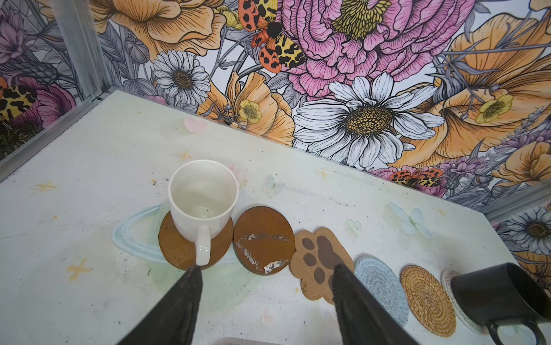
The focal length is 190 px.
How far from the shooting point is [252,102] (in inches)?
18.55

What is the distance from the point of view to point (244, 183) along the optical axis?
400 mm

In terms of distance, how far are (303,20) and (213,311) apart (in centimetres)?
45.7

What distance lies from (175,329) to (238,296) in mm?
235

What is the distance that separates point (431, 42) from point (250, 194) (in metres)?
0.426

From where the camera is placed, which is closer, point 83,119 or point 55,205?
point 55,205

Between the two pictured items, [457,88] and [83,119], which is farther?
[457,88]

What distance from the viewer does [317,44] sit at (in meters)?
0.374

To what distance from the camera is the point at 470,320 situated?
0.366 m

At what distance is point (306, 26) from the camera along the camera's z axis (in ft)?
1.168

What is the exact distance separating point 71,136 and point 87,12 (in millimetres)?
228

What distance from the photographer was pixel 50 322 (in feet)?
0.684

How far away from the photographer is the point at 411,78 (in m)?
0.397

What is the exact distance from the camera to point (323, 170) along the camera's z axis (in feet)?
1.657

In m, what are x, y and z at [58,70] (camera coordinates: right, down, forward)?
(-0.412, -0.176, 0.378)

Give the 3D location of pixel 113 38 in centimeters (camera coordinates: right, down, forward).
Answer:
(-32.5, -24.9, 40.6)

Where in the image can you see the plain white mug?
(202, 203)

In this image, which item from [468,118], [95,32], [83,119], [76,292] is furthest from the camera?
[468,118]
